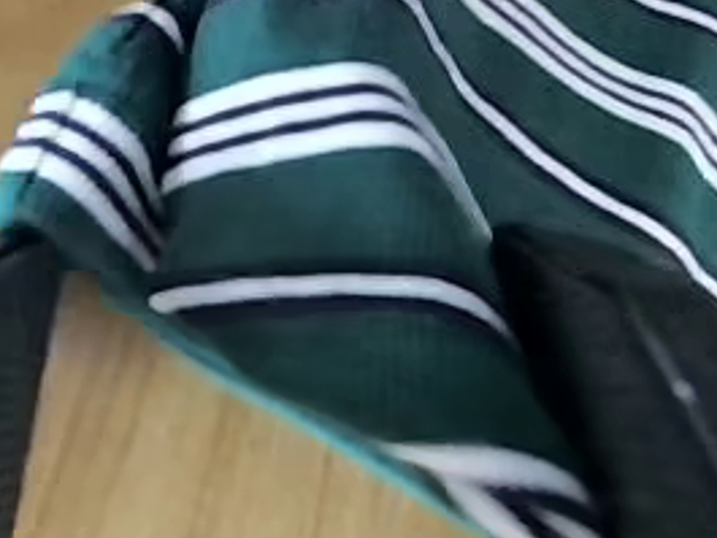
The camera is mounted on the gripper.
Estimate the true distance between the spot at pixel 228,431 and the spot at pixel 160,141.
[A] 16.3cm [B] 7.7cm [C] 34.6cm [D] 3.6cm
D
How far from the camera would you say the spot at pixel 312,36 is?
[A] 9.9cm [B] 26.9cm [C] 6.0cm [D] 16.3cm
A
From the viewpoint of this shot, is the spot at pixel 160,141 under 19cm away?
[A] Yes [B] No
A
